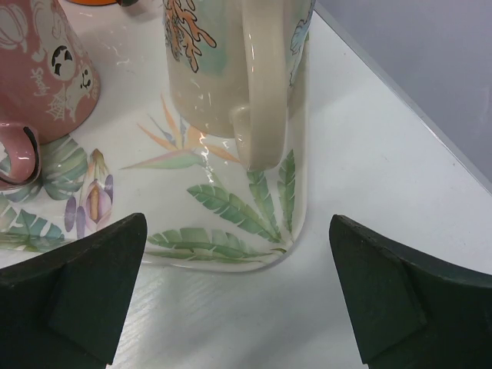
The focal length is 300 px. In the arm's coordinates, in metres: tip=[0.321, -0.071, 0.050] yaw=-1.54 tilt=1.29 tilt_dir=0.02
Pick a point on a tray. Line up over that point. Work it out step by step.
Tray: at (219, 217)
Spot straight below the gripper: (236, 241)
Error right in the picture ≈ -0.012 m
Error up in the picture ≈ 0.015 m
Picture right, in the arm's axes = (cos(yaw), sin(yaw)) = (cos(-1.54), sin(-1.54)) = (0.031, -1.000)
Picture up, in the arm's axes = (-sin(yaw), cos(yaw)) = (1.000, 0.031)
Move = error right · picture right + error up · picture up = -0.012 · (0.031, -1.000) + 0.015 · (1.000, 0.031) = (0.015, 0.012) m
Goal = tip + move = (0.321, -0.071) + (0.015, 0.012) = (0.336, -0.059) m
Length of the move = √(0.015² + 0.012²) = 0.019 m
Lined up before the move (within 0.02 m)? 0.019 < 0.02, so yes
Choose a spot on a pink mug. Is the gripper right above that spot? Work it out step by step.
Pink mug: at (50, 84)
Spot straight below the gripper: (236, 241)
Error right in the picture ≈ -0.109 m
Error up in the picture ≈ 0.079 m
Picture right, in the arm's axes = (cos(yaw), sin(yaw)) = (cos(-1.54), sin(-1.54)) = (0.031, -1.000)
Picture up, in the arm's axes = (-sin(yaw), cos(yaw)) = (1.000, 0.031)
Move = error right · picture right + error up · picture up = -0.109 · (0.031, -1.000) + 0.079 · (1.000, 0.031) = (0.076, 0.111) m
Goal = tip + move = (0.321, -0.071) + (0.076, 0.111) = (0.397, 0.040) m
Length of the move = √(0.076² + 0.111²) = 0.135 m
Lined up (within 0.02 m)? 0.135 ≥ 0.02, so no
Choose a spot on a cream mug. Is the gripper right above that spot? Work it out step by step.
Cream mug: at (234, 50)
Spot straight below the gripper: (236, 241)
Error right in the picture ≈ -0.004 m
Error up in the picture ≈ 0.074 m
Picture right, in the arm's axes = (cos(yaw), sin(yaw)) = (cos(-1.54), sin(-1.54)) = (0.031, -1.000)
Picture up, in the arm's axes = (-sin(yaw), cos(yaw)) = (1.000, 0.031)
Move = error right · picture right + error up · picture up = -0.004 · (0.031, -1.000) + 0.074 · (1.000, 0.031) = (0.074, 0.006) m
Goal = tip + move = (0.321, -0.071) + (0.074, 0.006) = (0.395, -0.065) m
Length of the move = √(0.074² + 0.006²) = 0.074 m
Lined up (within 0.02 m)? 0.074 ≥ 0.02, so no
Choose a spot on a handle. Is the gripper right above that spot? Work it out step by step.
Handle: at (19, 140)
Spot straight below the gripper: (236, 241)
Error right in the picture ≈ -0.132 m
Error up in the picture ≈ 0.054 m
Picture right, in the arm's axes = (cos(yaw), sin(yaw)) = (cos(-1.54), sin(-1.54)) = (0.031, -1.000)
Picture up, in the arm's axes = (-sin(yaw), cos(yaw)) = (1.000, 0.031)
Move = error right · picture right + error up · picture up = -0.132 · (0.031, -1.000) + 0.054 · (1.000, 0.031) = (0.050, 0.134) m
Goal = tip + move = (0.321, -0.071) + (0.050, 0.134) = (0.371, 0.063) m
Length of the move = √(0.050² + 0.134²) = 0.143 m
Lined up (within 0.02 m)? 0.143 ≥ 0.02, so no
